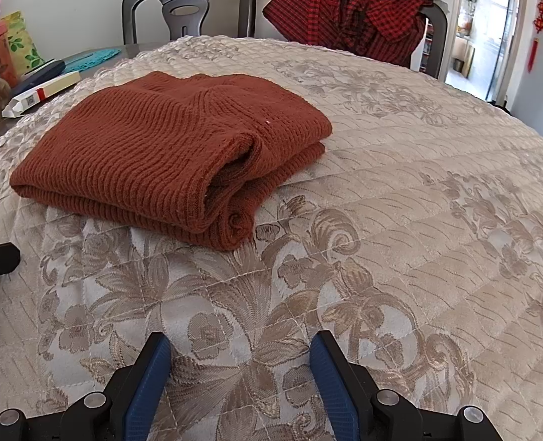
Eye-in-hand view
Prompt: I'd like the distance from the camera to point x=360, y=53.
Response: 0.636 m

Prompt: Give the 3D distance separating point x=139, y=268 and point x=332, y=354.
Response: 0.094 m

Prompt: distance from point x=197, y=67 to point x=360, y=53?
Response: 0.454 m

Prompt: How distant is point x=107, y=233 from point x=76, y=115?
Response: 0.096 m

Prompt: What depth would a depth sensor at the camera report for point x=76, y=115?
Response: 0.171 m

